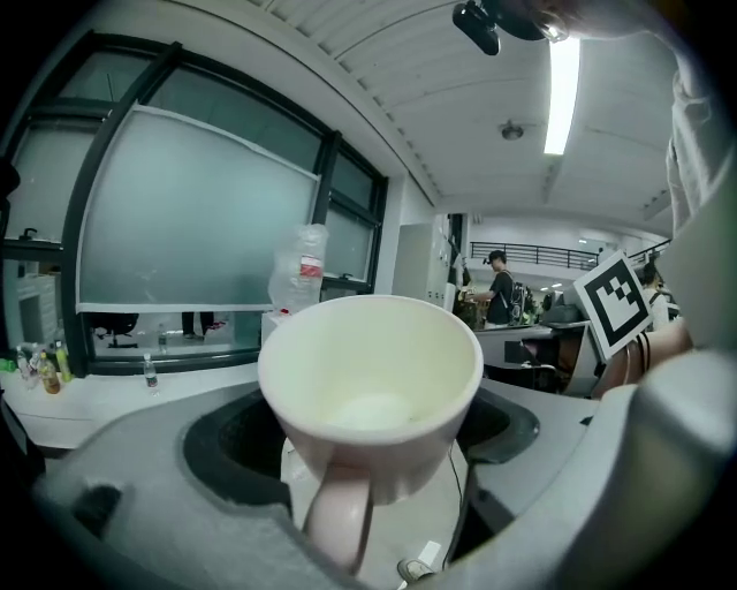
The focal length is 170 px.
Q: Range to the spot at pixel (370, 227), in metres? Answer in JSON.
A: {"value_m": 2.03}
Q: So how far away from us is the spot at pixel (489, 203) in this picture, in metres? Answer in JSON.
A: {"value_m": 2.23}
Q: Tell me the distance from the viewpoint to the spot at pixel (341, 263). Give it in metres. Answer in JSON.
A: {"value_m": 1.76}
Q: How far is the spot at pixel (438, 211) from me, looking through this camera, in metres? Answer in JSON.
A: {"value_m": 2.76}
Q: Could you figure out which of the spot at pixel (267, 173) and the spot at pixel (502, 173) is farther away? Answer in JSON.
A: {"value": "spot at pixel (502, 173)"}
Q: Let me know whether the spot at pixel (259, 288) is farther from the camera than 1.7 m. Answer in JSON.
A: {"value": false}
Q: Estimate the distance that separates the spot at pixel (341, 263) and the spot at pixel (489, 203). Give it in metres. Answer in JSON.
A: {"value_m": 2.50}
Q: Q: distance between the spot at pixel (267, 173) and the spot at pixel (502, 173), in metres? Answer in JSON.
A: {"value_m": 2.75}
